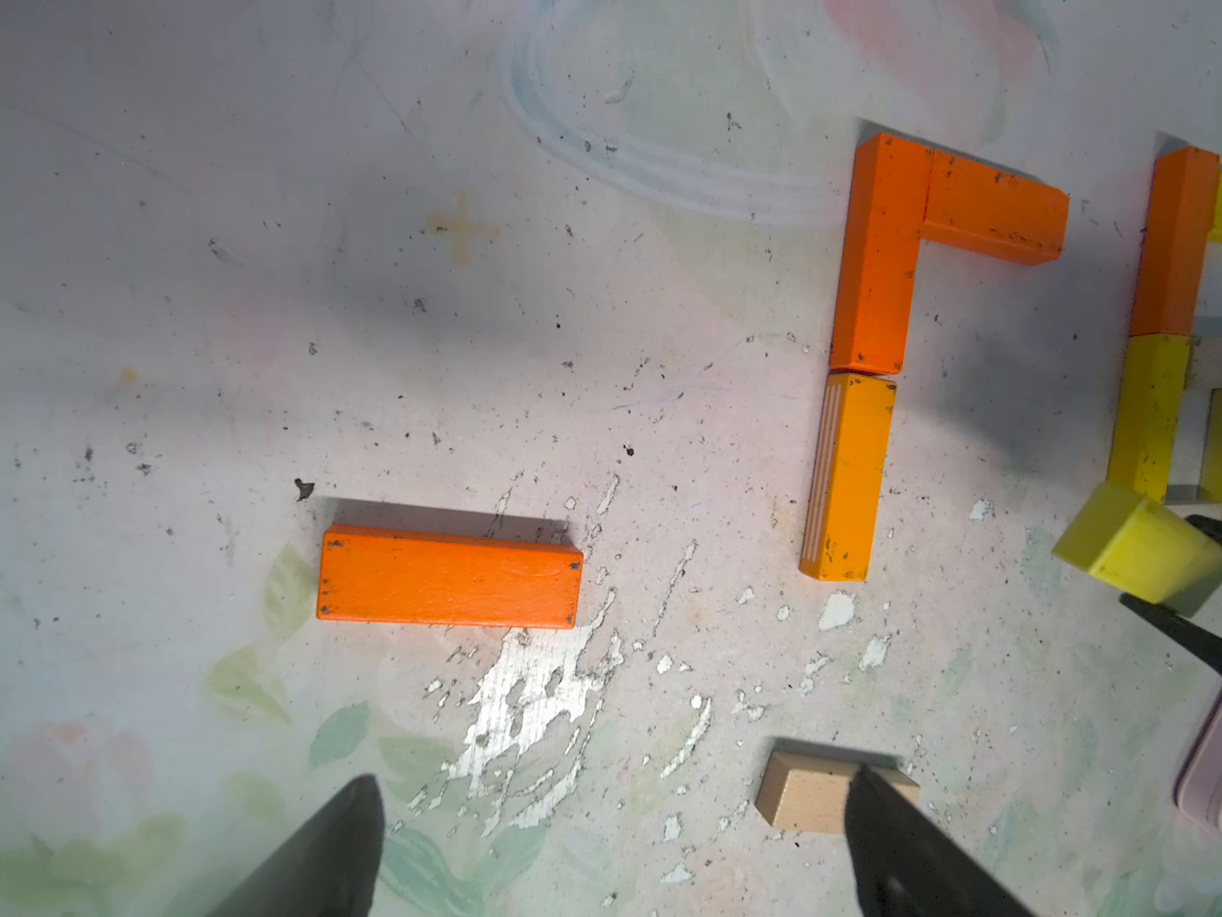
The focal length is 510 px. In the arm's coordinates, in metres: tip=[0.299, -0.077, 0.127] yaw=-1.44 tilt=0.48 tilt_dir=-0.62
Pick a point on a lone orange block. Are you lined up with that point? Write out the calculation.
Lone orange block: at (448, 575)
Spot straight below the gripper: (521, 602)
Error right in the image ≈ -0.026 m
Error up in the image ≈ 0.012 m
Image right, in the arm's axes = (cos(yaw), sin(yaw)) = (cos(-1.44), sin(-1.44)) = (0.130, -0.991)
Image up, in the arm's axes = (-sin(yaw), cos(yaw)) = (0.991, 0.130)
Move = error right × image right + error up × image up = -0.026 × (0.130, -0.991) + 0.012 × (0.991, 0.130) = (0.009, 0.027) m
Goal = tip + move = (0.299, -0.077) + (0.009, 0.027) = (0.308, -0.050) m
Distance to move = √(0.009² + 0.027²) = 0.028 m
Lined up (within 0.02 m)? 0.028 ≥ 0.02, so no
